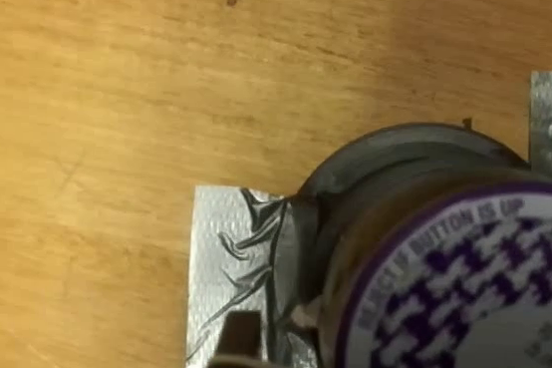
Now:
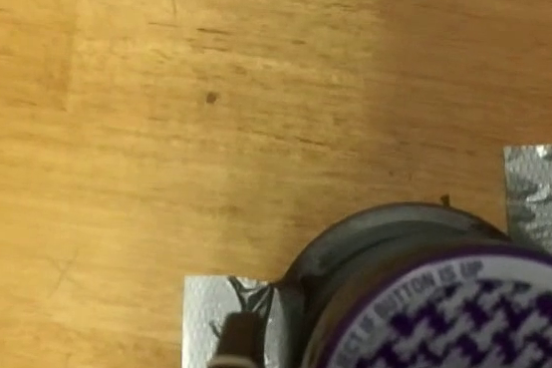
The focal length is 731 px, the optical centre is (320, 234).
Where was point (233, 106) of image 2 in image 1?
[254, 10]
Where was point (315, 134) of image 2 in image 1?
[338, 45]
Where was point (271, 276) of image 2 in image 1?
[285, 191]
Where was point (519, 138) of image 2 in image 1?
[548, 63]
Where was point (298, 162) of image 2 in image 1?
[318, 73]
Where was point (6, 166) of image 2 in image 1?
[13, 59]
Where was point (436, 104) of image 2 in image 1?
[465, 22]
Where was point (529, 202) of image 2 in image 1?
out of view
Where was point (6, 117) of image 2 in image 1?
[15, 6]
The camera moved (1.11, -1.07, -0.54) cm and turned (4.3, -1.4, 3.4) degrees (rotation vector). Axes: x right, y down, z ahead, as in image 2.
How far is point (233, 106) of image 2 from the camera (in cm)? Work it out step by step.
Same point in image 1: (254, 10)
Lens distortion: small
Corrected for the turn = (254, 10) rotated by (-4.3, 1.4, -3.4) degrees = (262, 73)
Shift in y = 73 - 106 = -33 px
Pixels from centre = 73 - 234 = -161 px
Depth = (focal length * move down - pixels from centre * move ahead) / shift = (731 * (-1.07) - (-161) * (-0.54)) / (-33) = (-782.17 - 86.94) / (-33) = -869.11 / (-33) = 26.3 cm
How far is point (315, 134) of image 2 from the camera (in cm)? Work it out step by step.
Same point in image 1: (338, 45)
Lens distortion: small
Corrected for the turn = (338, 45) rotated by (-4.3, 1.4, -3.4) degrees = (346, 101)
Shift in y = 101 - 134 = -33 px
Pixels from centre = 101 - 234 = -133 px
Depth = (focal length * move down - pixels from centre * move ahead) / shift = (731 * (-1.07) - (-133) * (-0.54)) / (-33) = (-782.17 - 71.82) / (-33) = -853.99 / (-33) = 25.9 cm
